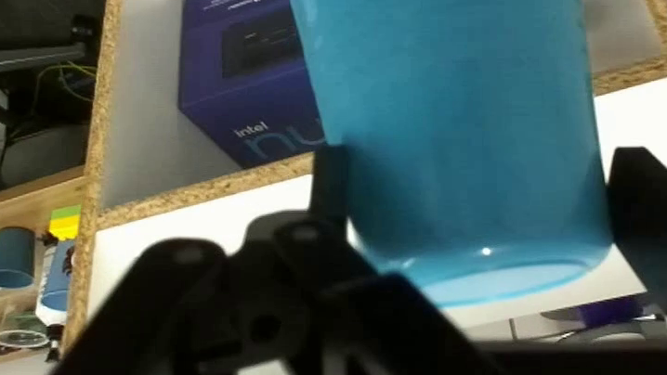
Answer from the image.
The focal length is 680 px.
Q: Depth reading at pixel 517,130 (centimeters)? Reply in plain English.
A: It's about 14.4 cm away.
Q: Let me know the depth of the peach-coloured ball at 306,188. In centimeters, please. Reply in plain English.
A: I don't see the peach-coloured ball anywhere in the frame.
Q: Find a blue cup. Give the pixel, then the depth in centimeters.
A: 451,48, 14.7 cm
